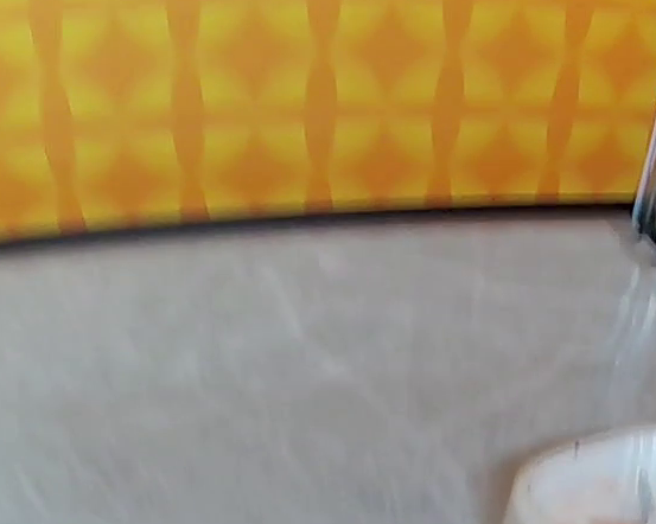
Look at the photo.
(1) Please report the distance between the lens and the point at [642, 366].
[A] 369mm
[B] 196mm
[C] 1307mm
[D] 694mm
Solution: [A]
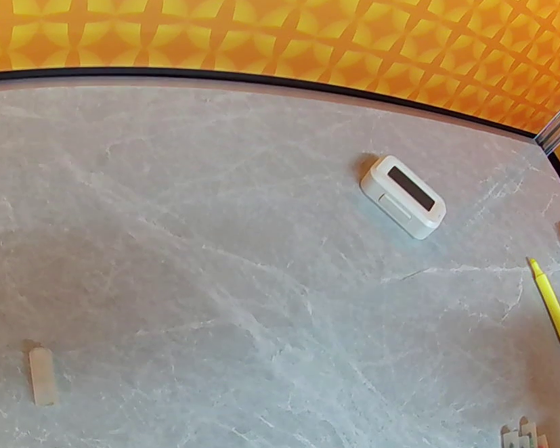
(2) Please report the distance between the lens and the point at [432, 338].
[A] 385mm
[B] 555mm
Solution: [A]
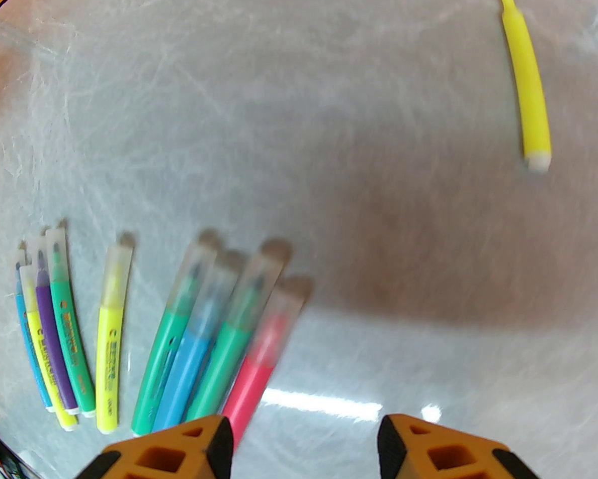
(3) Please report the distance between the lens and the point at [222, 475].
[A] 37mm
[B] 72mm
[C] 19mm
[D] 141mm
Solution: [B]
